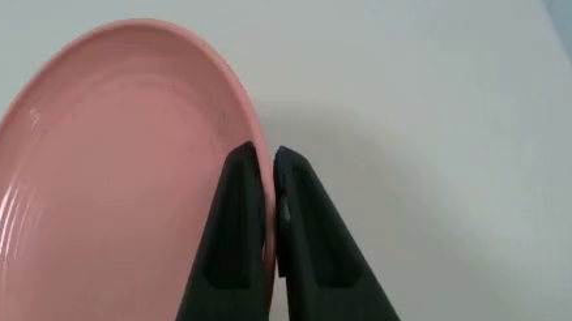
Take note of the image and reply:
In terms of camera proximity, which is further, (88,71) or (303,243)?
(88,71)

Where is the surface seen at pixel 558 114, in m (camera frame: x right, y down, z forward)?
(0.134, -0.023, 0.227)

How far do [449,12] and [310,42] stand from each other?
0.088m

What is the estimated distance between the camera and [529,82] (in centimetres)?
24.0

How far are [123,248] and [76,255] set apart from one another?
0.026 m

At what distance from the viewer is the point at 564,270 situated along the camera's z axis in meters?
0.184

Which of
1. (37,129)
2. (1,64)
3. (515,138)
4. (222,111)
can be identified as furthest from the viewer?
(1,64)

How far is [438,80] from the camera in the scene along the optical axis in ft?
0.818

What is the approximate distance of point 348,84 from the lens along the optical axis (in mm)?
256

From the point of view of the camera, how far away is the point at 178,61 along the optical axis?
14.2 cm

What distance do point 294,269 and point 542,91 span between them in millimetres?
207

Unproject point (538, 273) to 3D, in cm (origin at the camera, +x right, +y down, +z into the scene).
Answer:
(10.3, 4.7, 18.5)

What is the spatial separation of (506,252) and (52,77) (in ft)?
0.665

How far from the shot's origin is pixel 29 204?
16.9cm

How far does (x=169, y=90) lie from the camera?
146 millimetres

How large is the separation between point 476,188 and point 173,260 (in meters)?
0.146

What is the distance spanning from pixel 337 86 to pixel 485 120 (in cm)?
7.9

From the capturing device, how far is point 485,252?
0.192 metres

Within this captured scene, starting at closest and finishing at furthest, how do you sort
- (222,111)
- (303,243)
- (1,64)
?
(303,243)
(222,111)
(1,64)

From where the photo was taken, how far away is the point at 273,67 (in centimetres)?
27.2

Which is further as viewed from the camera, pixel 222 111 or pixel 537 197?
pixel 537 197

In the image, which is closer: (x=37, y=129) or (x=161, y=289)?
(x=161, y=289)

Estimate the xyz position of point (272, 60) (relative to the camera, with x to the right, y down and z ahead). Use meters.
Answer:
(-0.010, -0.064, 0.275)
